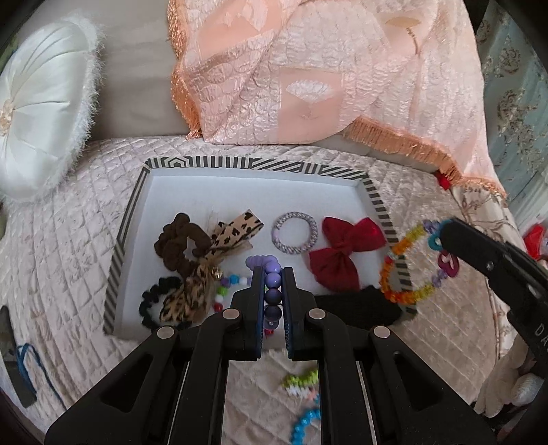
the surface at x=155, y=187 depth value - 25.9 centimetres
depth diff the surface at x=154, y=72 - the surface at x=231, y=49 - 3.9 centimetres
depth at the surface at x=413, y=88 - 25.8 centimetres
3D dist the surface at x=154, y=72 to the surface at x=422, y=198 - 57.7 centimetres
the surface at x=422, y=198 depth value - 36.1 centimetres
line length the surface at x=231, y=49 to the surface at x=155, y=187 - 22.8 centimetres
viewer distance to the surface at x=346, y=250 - 23.3 centimetres
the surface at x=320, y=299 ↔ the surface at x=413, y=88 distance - 38.9 centimetres
